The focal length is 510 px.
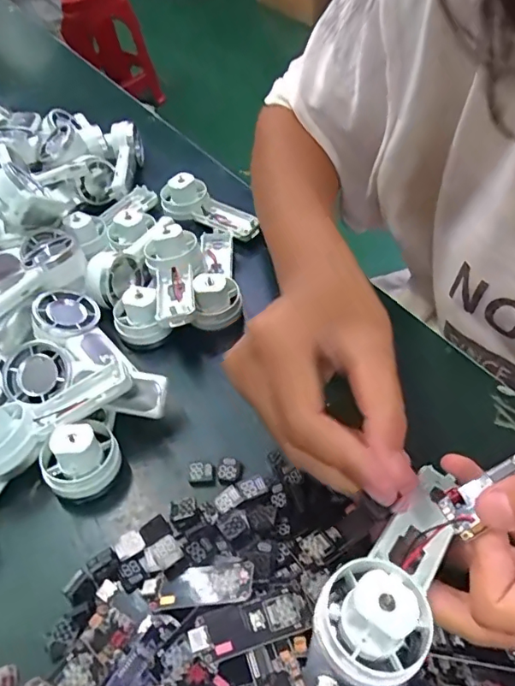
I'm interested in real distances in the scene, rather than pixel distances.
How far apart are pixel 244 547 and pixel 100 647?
7.5 cm

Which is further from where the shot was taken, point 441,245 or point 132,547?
point 441,245

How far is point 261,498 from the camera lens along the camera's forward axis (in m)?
0.26

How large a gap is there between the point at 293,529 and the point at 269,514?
1.4 cm

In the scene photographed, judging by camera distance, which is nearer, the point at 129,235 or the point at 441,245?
the point at 441,245

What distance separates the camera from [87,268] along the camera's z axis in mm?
346

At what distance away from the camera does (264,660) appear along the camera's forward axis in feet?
0.67

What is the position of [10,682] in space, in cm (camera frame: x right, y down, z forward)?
(-10.5, 14.5, 21.9)

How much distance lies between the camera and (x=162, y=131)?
1.830ft

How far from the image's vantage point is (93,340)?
316 millimetres

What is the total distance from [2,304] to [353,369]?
0.22 metres

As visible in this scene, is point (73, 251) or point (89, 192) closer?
point (73, 251)

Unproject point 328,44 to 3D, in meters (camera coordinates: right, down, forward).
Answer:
(0.047, -0.197, 0.339)

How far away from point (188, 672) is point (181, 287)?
22.5cm

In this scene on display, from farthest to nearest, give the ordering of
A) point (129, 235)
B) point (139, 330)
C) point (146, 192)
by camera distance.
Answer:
point (146, 192) > point (129, 235) > point (139, 330)

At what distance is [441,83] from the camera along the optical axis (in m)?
0.28

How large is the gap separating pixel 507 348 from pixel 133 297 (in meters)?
0.24

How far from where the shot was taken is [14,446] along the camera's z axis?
26.3cm

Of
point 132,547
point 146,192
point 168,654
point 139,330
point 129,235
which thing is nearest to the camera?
point 168,654

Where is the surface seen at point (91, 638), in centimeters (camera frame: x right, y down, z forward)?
(-7.3, 12.9, 22.4)

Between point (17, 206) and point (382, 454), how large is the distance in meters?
0.28

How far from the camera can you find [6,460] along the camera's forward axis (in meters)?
0.26

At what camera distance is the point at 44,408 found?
285mm
